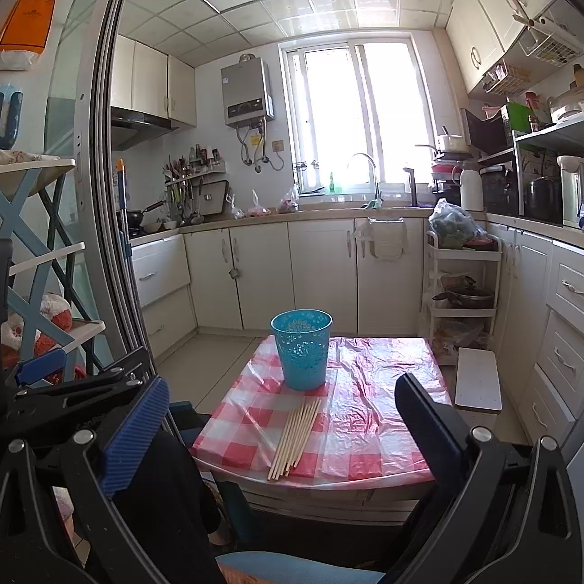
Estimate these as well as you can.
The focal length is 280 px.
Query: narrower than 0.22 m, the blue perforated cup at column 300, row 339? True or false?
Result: True.
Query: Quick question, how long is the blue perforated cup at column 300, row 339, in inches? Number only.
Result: 7.5
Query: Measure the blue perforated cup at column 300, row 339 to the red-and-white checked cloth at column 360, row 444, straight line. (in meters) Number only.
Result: 0.241
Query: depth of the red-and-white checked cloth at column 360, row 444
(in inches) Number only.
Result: 16.9
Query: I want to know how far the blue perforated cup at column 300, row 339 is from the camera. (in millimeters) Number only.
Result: 558
